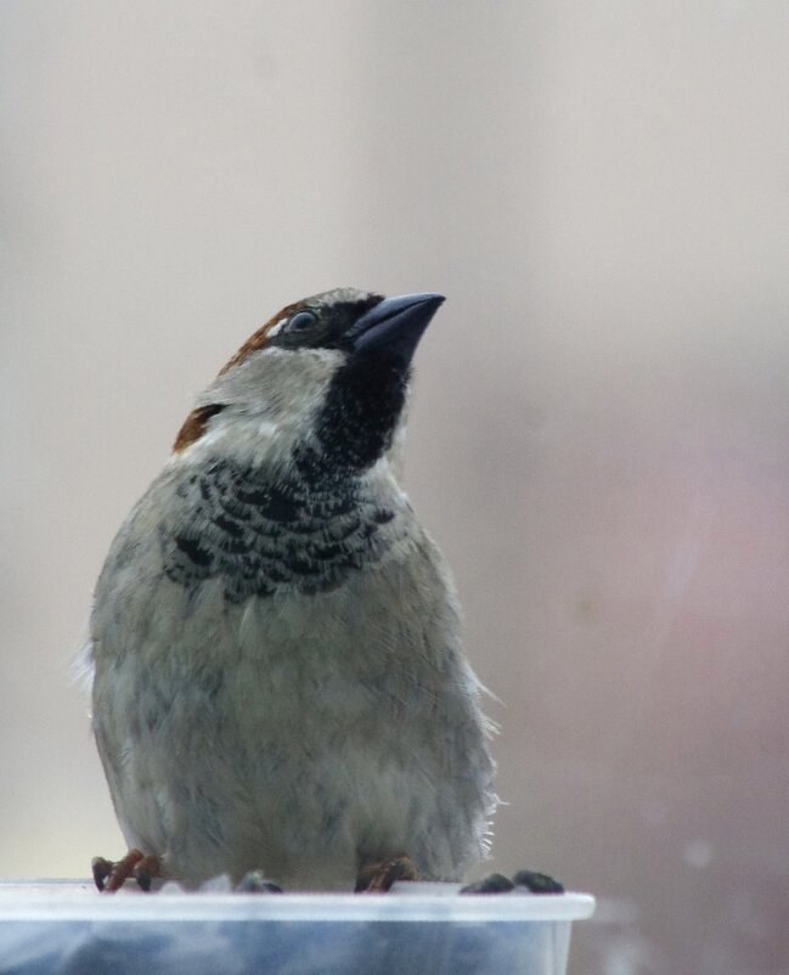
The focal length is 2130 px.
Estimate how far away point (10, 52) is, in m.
0.395
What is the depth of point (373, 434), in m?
0.358
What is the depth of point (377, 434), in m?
0.359
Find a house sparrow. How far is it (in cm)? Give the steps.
Pixel: (292, 629)
Endpoints: (287, 886), (306, 298)
Apparent size = √((306 − 287)² + (886 − 298)²) = 588 px
Actual size ≈ 9.3 cm
Distance from the camera = focal length × actual size / apparent size = 2130 × 9.3 / 588 = 33.7 cm
